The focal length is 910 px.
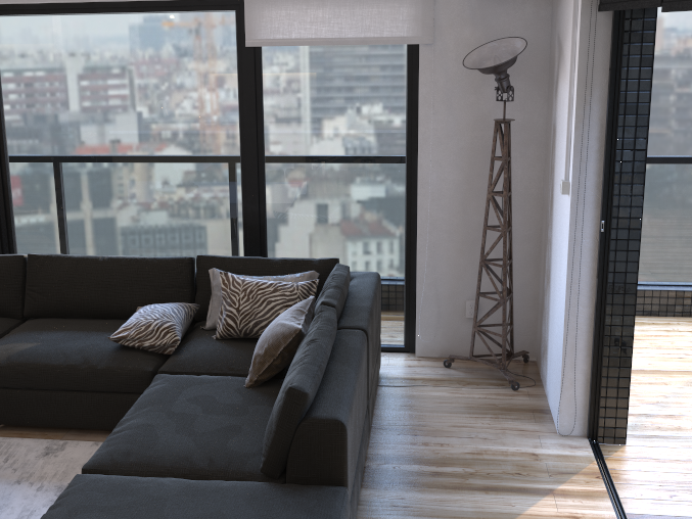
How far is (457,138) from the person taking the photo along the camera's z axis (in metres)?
5.02

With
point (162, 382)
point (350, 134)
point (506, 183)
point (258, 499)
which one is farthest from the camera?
point (350, 134)

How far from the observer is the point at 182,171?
529 cm

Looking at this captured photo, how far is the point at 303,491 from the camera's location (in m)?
3.08

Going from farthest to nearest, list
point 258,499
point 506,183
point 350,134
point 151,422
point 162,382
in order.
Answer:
point 350,134 > point 506,183 > point 162,382 > point 151,422 > point 258,499

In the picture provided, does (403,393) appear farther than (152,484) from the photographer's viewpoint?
Yes

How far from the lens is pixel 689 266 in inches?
244

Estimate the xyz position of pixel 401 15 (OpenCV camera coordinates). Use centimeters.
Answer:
(29, -131, 487)

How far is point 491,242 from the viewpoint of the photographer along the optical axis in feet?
16.9

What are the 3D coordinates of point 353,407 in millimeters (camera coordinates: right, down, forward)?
(25, 544, 3349)

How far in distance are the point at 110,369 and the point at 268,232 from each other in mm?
1453

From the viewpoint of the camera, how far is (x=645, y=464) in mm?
4128

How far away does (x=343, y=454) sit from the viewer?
3.14 m

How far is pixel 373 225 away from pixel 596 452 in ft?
5.89

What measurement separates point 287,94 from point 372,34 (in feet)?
1.95

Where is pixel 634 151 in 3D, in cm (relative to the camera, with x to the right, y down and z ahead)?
(124, -47, 398)

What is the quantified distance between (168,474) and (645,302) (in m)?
3.96

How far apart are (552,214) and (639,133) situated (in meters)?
0.79

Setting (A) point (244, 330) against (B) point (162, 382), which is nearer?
(B) point (162, 382)

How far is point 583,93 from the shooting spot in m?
3.94

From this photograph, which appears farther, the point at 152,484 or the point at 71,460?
the point at 71,460

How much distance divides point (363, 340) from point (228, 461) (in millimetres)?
907

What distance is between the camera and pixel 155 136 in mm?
5257
